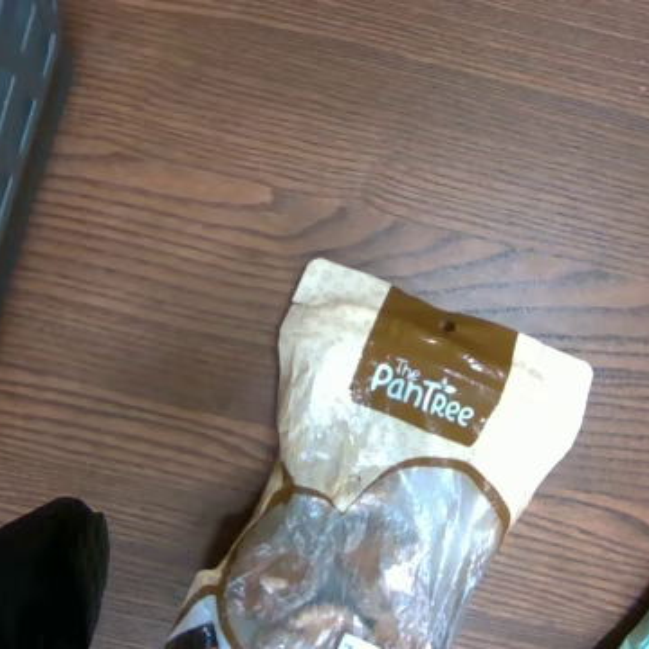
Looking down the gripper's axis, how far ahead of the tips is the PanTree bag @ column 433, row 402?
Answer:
0.161 metres
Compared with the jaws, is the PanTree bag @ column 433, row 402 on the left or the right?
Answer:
right
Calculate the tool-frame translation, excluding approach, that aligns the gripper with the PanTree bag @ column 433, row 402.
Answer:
0.027 metres right, then 0.082 metres down
